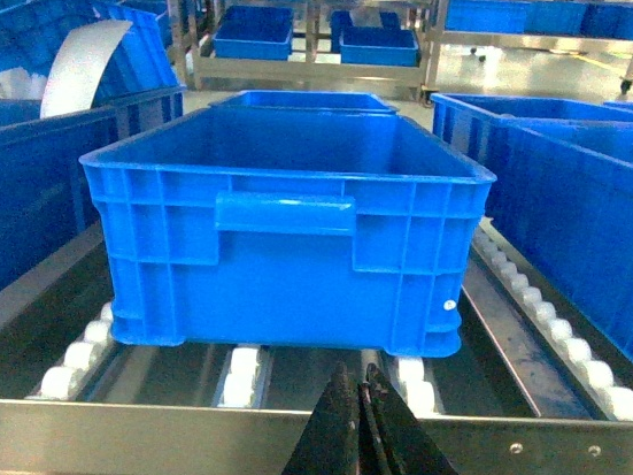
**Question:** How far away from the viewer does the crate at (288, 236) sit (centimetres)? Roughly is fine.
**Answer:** 36 centimetres

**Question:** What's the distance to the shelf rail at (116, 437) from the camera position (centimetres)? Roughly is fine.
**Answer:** 32 centimetres

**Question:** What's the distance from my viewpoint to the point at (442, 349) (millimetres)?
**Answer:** 399 millimetres

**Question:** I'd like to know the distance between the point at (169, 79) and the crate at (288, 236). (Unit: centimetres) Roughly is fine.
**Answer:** 84 centimetres

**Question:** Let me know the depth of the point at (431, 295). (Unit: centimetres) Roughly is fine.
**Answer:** 38 centimetres

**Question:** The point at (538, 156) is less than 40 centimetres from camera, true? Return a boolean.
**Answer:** False

